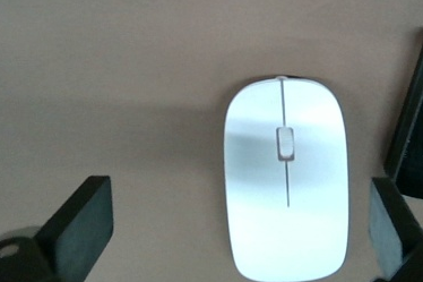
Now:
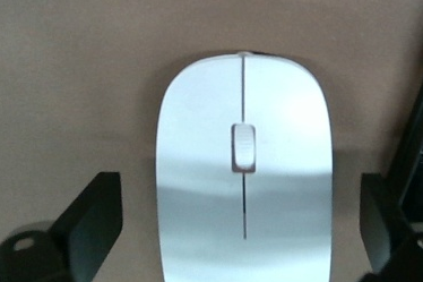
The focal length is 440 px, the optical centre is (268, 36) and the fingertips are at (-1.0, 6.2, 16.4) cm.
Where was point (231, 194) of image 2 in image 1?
[278, 175]
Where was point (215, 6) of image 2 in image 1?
[259, 44]
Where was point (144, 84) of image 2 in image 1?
[210, 101]
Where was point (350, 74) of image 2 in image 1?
[355, 87]
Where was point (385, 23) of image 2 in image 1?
[379, 51]
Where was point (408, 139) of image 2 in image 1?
[399, 135]
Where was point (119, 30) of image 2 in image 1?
[192, 63]
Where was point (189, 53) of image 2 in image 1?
[242, 78]
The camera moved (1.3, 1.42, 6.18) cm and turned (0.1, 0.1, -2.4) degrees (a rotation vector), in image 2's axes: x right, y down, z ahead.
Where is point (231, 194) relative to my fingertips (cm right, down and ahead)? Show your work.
In image 1: (278, 175)
Lens distortion: small
Without the rotation = (278, 175) rotated by (-0.1, -0.1, 2.4) degrees = (271, 176)
Shift in x = 271 - 231 = 40 px
Pixels from centre = 271 - 268 = 3 px
Depth = (focal length × move right - pixels from centre × move ahead) / shift = (440 × 1.3 - 3 × 6.18) / 40 = (572 - 18.54) / 40 = 553.46 / 40 = 13.8 cm
Right of the camera = (x - centre x) × depth / focal length = (231 - 268) × 13.8 / 440 = -1.2 cm
Down from the camera = (y - centre y) × depth / focal length = (194 - 36) × 13.8 / 440 = 5.0 cm
From the fingertips = (right, down, depth) - fingertips = (-1.2, 5.0, 13.8) - (-1.0, 6.2, 16.4) = (-0.2, -1.2, -2.6) cm
Between the fingers? maybe
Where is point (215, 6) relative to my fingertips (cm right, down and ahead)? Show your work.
In image 1: (259, 44)
Lens distortion: small
Without the rotation = (259, 44) rotated by (-0.1, -0.1, 2.4) degrees = (258, 44)
Shift in x = 258 - 215 = 43 px
Pixels from centre = 258 - 268 = -10 px
Depth = (focal length × move right - pixels from centre × move ahead) / shift = (440 × 1.3 - (-10) × 6.18) / 43 = (572 - (-61.8)) / 43 = 633.8 / 43 = 14.7 cm
Right of the camera = (x - centre x) × depth / focal length = (215 - 268) × 14.7 / 440 = -1.8 cm
Down from the camera = (y - centre y) × depth / focal length = (6 - 36) × 14.7 / 440 = -1.0 cm
From the fingertips = (right, down, depth) - fingertips = (-1.8, -1.0, 14.7) - (-1.0, 6.2, 16.4) = (-0.8, -7.2, -1.7) cm
Between the fingers? no
